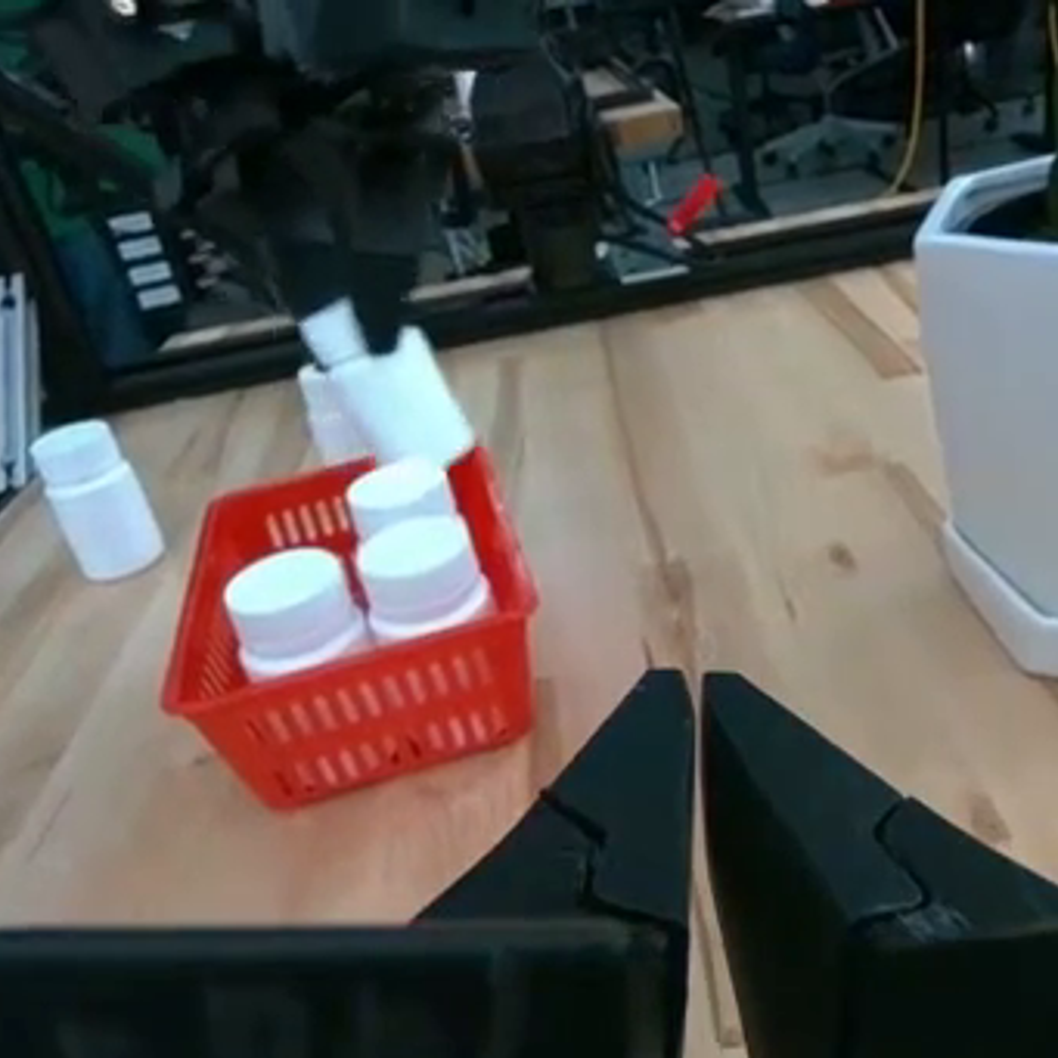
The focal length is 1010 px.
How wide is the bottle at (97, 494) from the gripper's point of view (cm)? Looks like 4cm.
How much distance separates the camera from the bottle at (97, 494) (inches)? Depth: 19in.
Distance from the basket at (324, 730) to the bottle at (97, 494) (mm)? Around 241mm, point to point.
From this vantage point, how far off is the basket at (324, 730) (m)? Its depth is about 0.31m.
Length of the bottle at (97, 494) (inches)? close to 3in
